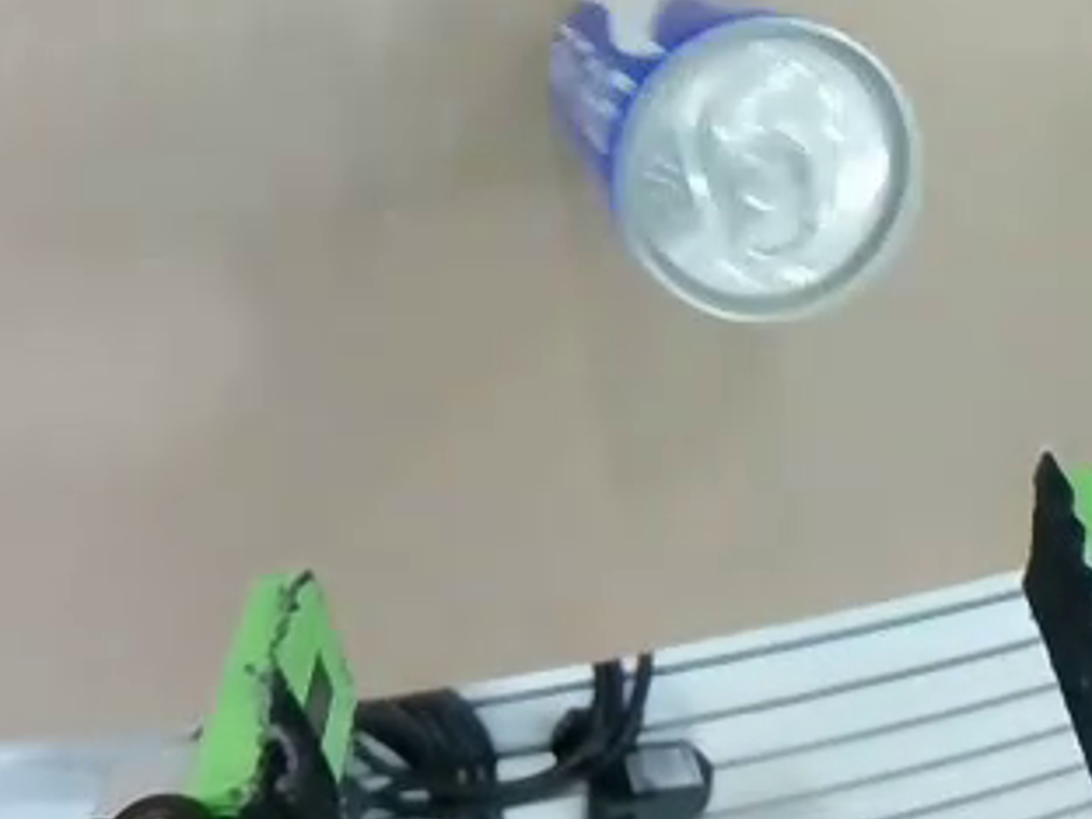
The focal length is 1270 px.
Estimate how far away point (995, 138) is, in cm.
35.8
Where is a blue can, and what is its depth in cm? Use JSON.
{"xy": [733, 159], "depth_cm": 20.7}
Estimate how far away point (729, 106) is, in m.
0.20
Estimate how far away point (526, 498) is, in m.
0.36
